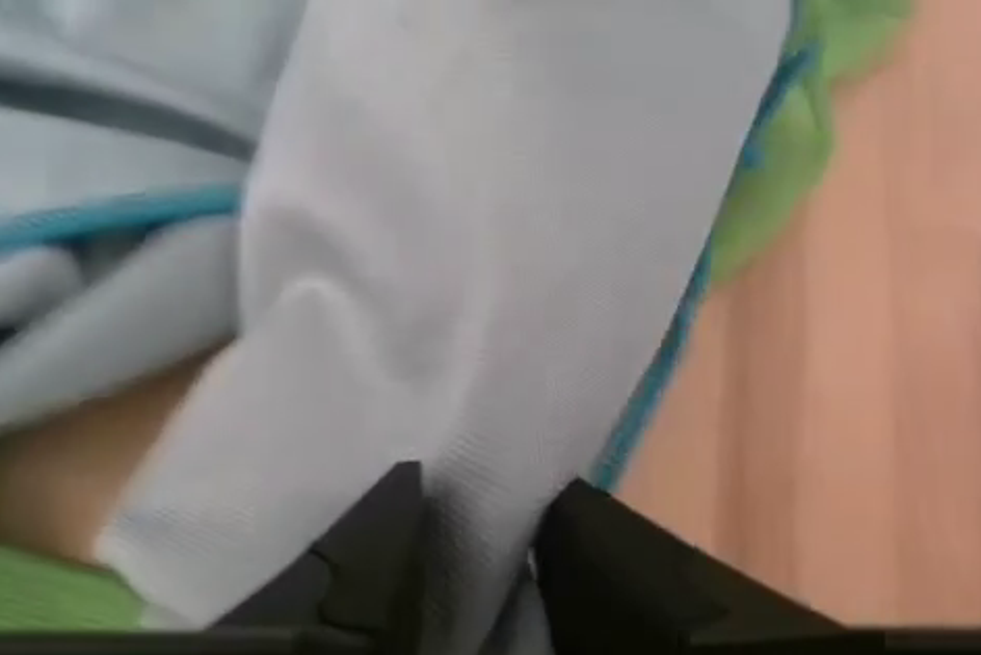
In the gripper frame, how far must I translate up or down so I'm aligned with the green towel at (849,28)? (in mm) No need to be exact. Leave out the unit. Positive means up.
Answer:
84
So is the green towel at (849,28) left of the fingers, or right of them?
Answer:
right
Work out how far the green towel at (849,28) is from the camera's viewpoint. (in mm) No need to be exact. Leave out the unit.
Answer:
189
